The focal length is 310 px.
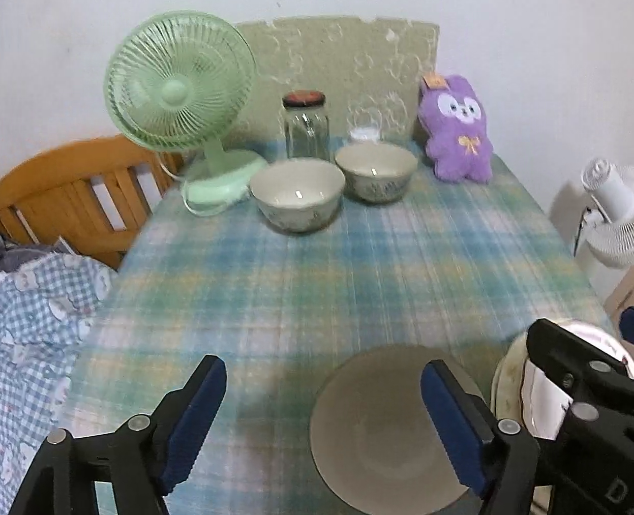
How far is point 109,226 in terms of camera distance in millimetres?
780

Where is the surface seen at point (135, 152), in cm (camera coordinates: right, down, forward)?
(-41.9, -24.8, 60.8)

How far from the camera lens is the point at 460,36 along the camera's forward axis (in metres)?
0.459

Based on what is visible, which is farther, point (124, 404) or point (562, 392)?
point (124, 404)

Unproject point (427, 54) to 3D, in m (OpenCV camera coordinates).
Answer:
(0.216, -0.408, 0.497)

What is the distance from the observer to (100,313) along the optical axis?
0.345 meters

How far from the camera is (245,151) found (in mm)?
600

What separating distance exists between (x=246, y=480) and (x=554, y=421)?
285 millimetres

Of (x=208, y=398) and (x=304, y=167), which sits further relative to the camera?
(x=304, y=167)

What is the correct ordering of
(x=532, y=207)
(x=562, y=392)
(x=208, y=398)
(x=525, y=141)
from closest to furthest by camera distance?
1. (x=208, y=398)
2. (x=562, y=392)
3. (x=532, y=207)
4. (x=525, y=141)

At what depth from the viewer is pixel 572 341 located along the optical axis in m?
0.081

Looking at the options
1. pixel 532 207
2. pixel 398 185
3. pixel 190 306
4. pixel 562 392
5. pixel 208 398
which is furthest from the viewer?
pixel 532 207

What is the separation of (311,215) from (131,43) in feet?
1.107

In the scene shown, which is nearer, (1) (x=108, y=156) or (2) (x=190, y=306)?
(2) (x=190, y=306)

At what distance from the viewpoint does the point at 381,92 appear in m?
0.564

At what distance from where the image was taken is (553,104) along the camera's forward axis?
51.9 cm

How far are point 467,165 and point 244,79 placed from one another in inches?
15.67

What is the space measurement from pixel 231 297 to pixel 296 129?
0.296 meters

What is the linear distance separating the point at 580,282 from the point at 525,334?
207 mm

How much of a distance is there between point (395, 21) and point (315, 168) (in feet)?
1.163

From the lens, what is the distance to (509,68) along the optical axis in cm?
48.5

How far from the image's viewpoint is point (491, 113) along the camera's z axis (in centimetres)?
56.8

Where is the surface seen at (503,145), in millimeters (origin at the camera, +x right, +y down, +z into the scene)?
(441, -276, 617)
